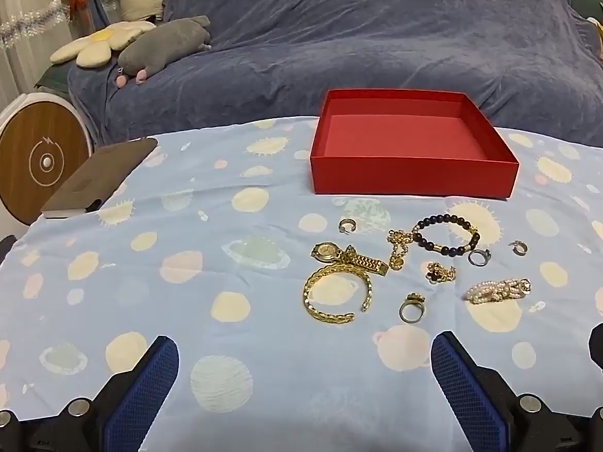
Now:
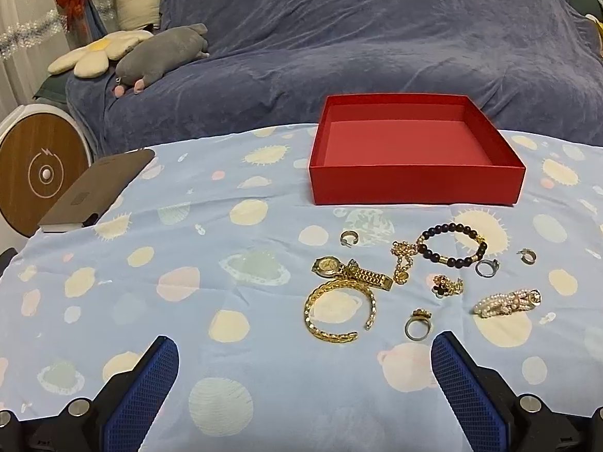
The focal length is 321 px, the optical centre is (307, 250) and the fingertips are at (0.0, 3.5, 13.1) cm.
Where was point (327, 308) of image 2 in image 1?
[325, 291]
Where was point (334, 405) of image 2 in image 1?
[330, 383]
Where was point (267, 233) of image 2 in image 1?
[268, 220]
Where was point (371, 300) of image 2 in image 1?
[367, 284]
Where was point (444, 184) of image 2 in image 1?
[439, 177]
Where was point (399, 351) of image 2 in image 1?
[394, 332]
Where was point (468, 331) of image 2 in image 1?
[459, 316]
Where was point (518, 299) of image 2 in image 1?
[508, 287]
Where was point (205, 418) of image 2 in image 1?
[206, 394]
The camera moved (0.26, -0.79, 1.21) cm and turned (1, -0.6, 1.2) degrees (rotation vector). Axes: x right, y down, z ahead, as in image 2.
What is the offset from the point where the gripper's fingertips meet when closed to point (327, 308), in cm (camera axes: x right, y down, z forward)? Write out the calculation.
In image 1: (325, 291)
Lens distortion: small
Without the rotation = (325, 291) rotated by (-1, 0.6, -1.2) degrees = (329, 296)
Shift in y = 296 − 308 = -12 px
Pixels from centre = 296 − 250 = 46 px
Depth = (focal length × move down − pixels from centre × move ahead) ÷ shift = (321 × (-0.79) − 46 × 1.21) ÷ (-12) = (-253.59 − 55.66) ÷ (-12) = -309.25 ÷ (-12) = 25.8 cm
Right of the camera = (x − centre x) × depth ÷ focal length = (327 − 307) × 25.8 ÷ 321 = 1.6 cm
Down from the camera = (y − centre y) × depth ÷ focal length = (308 − 250) × 25.8 ÷ 321 = 4.7 cm
Offset = (right, down, depth) − fingertips = (1.6, 4.7, 25.8) − (0.0, 3.5, 13.1) = (1.6, 1.2, 12.7) cm
Between the fingers? no
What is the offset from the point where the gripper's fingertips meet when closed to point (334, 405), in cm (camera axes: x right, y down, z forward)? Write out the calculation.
In image 1: (330, 383)
Lens distortion: too large to triangulate
Estimated depth ≈ 19.9 cm
Right of the camera ≈ 1.8 cm
Down from the camera ≈ 10.5 cm
Offset = (right, down, depth) − fingertips = (1.8, 10.5, 19.9) − (0.0, 3.5, 13.1) = (1.8, 7.0, 6.8) cm
Between the fingers? no
